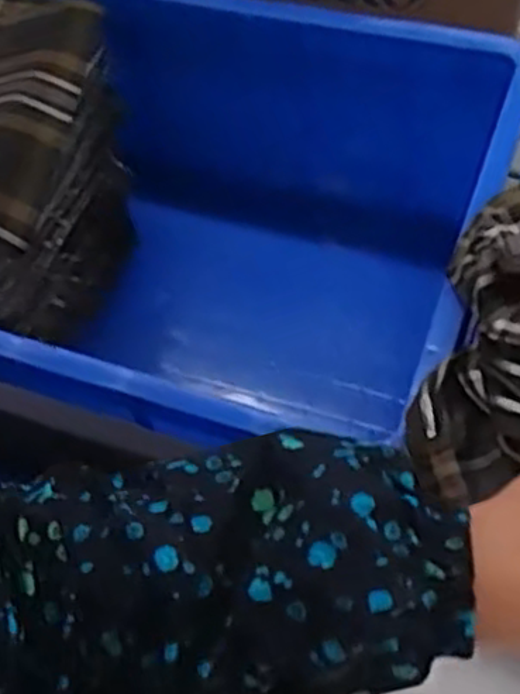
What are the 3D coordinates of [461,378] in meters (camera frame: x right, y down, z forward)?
(0.111, 0.018, 0.521)

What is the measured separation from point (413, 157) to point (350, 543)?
18.90 inches

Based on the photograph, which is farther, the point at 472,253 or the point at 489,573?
the point at 472,253

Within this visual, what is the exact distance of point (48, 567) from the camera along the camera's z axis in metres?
0.371

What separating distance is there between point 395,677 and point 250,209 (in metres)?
0.525

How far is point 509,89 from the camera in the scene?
2.247 feet

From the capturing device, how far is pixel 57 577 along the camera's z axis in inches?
14.61

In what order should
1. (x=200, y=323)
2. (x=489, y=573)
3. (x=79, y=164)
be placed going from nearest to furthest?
(x=489, y=573), (x=79, y=164), (x=200, y=323)

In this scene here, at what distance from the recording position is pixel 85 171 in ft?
2.365

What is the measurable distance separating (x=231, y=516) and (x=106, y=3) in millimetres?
496

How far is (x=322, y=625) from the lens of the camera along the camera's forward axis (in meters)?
0.352

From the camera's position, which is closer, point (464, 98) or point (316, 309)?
point (464, 98)

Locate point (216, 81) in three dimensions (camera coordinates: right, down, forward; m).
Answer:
(-0.036, -0.215, 0.749)

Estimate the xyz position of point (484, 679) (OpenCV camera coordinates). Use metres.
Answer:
(0.119, 0.178, 0.496)

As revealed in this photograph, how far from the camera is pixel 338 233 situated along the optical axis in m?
0.825

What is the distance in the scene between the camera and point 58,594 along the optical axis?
0.368m

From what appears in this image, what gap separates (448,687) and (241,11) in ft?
1.650

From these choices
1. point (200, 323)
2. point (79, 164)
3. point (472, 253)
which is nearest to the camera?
point (472, 253)

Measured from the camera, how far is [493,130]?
71.6cm

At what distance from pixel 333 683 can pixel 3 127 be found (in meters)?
0.451

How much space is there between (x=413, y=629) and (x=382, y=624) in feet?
0.042

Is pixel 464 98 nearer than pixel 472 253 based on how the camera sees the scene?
No

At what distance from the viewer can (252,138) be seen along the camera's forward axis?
782mm
